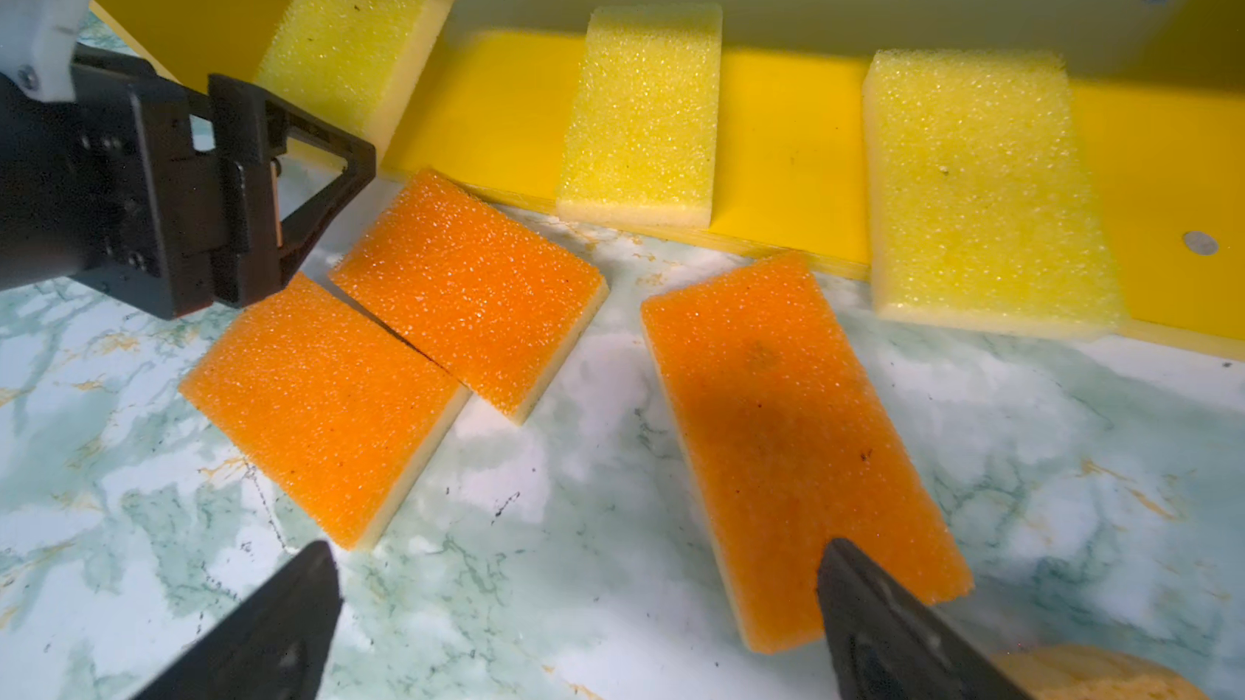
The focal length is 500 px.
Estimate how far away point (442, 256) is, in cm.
23.3
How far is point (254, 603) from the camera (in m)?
0.078
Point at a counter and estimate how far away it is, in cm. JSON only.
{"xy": [59, 544], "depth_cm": 22.1}
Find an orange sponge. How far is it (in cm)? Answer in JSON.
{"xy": [796, 434], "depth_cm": 17.5}
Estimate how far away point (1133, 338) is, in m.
0.188
